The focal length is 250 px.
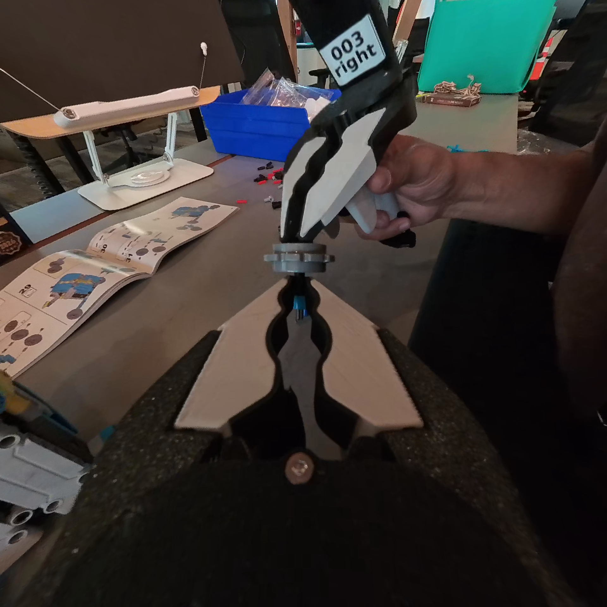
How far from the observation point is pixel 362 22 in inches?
6.56

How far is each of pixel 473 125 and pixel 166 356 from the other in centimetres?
94.2

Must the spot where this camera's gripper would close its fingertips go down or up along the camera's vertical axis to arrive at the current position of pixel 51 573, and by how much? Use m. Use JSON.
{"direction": "down", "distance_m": 0.059}

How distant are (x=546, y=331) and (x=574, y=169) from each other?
154 mm

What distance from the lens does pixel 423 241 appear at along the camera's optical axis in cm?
33.6

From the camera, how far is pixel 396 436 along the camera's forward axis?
62 mm

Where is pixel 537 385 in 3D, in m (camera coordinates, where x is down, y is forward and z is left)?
(0.057, 0.176, -0.161)

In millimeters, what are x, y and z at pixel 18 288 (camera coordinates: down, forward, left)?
(-16, 284, 318)

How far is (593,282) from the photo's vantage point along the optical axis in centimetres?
18.4

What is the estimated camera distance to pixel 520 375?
181mm

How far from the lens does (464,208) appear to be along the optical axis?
0.254m

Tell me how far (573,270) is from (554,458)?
14.3 cm

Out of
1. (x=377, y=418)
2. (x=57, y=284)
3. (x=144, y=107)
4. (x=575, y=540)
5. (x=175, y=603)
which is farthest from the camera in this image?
(x=144, y=107)

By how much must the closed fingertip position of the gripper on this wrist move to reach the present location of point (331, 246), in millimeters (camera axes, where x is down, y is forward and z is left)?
(-61, 184, -37)

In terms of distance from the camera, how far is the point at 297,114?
0.476 metres

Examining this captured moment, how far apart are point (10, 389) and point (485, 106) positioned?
129.7 centimetres

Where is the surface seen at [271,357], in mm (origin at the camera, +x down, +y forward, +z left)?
(18, 82, 10)

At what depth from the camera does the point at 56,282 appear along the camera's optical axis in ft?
0.925

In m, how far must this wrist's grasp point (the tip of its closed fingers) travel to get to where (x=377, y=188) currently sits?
0.077

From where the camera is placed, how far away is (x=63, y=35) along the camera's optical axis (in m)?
0.323

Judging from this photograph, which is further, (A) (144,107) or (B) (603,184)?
(A) (144,107)

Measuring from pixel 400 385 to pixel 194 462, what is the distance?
56 millimetres

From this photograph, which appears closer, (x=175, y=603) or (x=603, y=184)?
(x=175, y=603)

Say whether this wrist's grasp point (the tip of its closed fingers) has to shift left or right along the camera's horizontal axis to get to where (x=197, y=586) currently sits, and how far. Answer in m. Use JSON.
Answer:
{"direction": "left", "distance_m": 0.016}

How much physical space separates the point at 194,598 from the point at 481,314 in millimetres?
254

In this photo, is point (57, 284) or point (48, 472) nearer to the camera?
point (48, 472)

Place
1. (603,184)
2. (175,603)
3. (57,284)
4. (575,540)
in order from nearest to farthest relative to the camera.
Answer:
(175,603) < (575,540) < (603,184) < (57,284)
